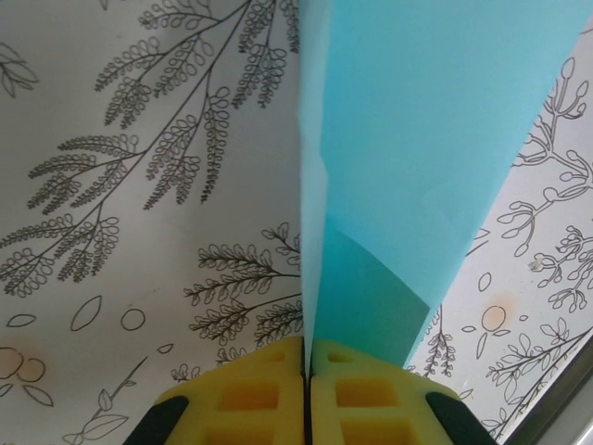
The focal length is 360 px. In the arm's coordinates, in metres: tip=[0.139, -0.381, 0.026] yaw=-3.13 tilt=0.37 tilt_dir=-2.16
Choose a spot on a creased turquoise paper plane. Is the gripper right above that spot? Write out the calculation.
Creased turquoise paper plane: at (437, 85)
Spot straight below the gripper: (297, 335)
Gap right in the image ≈ 0.037 m
Gap up in the image ≈ 0.069 m
Image right, in the arm's axes = (cos(yaw), sin(yaw)) = (cos(-3.13), sin(-3.13)) = (-1.000, -0.012)
Image up, in the arm's axes = (-sin(yaw), cos(yaw)) = (0.012, -1.000)
Move = gap right × image right + gap up × image up = 0.037 × (-1.000, -0.012) + 0.069 × (0.012, -1.000) = (-0.036, -0.069) m
Target = tip + move = (0.139, -0.381) + (-0.036, -0.069) = (0.103, -0.450) m
Length of the move = √((-0.036)² + (-0.069)²) = 0.078 m
Lined up (within 0.02 m)? 0.078 ≥ 0.02, so no
